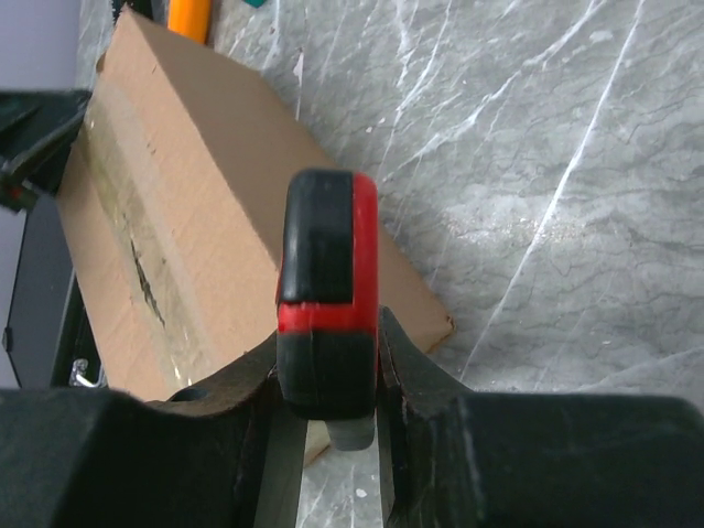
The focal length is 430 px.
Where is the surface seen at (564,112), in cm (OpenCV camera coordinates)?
(9.9, -7.0, 19.8)

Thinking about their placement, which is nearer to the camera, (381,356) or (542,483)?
(542,483)

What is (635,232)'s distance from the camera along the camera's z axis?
17.8 cm

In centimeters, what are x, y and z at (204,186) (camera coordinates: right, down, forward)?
(-6.8, -3.5, 20.0)

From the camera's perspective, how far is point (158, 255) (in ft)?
0.742

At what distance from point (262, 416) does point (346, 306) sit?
0.077ft

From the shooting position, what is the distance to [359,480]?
26.9 cm

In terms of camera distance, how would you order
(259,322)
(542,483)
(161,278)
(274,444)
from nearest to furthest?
(542,483) → (274,444) → (259,322) → (161,278)

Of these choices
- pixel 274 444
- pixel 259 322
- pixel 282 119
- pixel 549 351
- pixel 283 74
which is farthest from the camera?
pixel 283 74

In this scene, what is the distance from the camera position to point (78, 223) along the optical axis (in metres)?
0.304

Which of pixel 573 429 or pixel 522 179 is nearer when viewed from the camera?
pixel 573 429

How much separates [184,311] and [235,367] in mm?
125

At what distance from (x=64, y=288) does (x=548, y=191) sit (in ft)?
1.542

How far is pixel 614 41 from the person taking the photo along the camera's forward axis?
18.6cm

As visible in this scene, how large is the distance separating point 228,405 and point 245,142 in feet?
0.604

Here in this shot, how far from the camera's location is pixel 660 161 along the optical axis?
0.173 metres

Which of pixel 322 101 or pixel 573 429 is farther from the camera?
pixel 322 101

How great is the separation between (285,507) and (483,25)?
0.781 ft

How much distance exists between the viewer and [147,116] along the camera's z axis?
242 mm

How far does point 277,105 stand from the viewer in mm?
310

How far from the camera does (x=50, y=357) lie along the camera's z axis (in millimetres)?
478

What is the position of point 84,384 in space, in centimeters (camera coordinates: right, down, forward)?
(-29.3, 13.2, 47.5)

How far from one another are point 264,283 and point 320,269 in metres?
0.097
